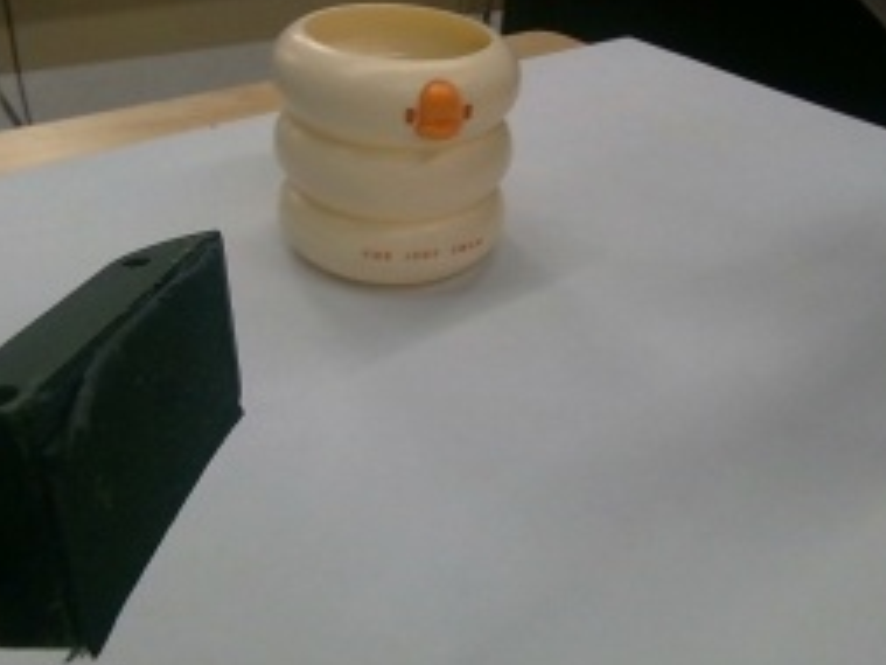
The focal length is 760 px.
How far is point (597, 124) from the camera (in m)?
0.506
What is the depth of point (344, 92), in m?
0.279
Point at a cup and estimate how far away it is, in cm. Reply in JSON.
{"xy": [393, 71], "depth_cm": 27.6}
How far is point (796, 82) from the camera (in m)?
1.316
